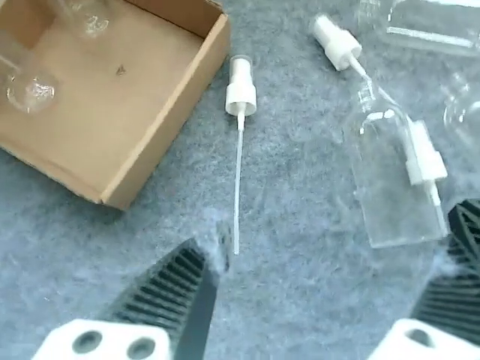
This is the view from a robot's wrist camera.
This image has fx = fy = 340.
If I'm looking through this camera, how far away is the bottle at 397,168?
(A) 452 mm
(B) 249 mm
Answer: (B)
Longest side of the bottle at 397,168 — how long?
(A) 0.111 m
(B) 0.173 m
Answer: (A)
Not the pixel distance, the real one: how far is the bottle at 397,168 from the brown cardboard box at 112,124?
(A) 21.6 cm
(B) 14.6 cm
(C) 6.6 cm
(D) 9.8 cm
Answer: (A)
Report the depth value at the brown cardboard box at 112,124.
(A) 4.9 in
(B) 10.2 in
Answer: (B)
